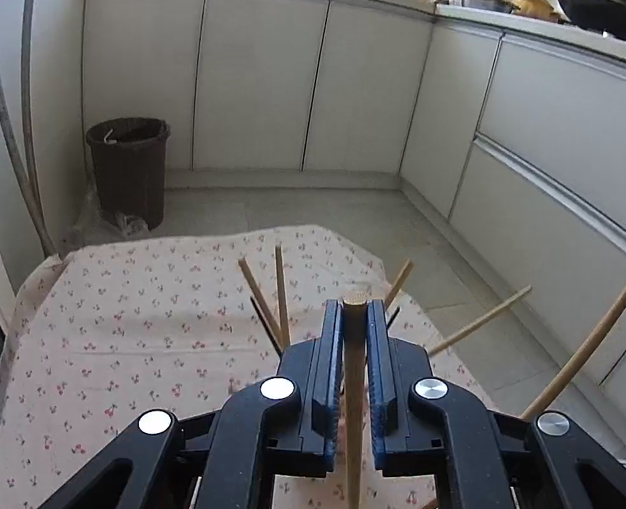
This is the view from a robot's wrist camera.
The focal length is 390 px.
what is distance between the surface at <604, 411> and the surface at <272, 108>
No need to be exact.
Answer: 1.32 m
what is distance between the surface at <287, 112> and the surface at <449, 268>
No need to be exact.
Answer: 0.75 m
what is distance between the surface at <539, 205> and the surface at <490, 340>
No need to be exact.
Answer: 0.37 m
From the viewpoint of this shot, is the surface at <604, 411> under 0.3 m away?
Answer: no
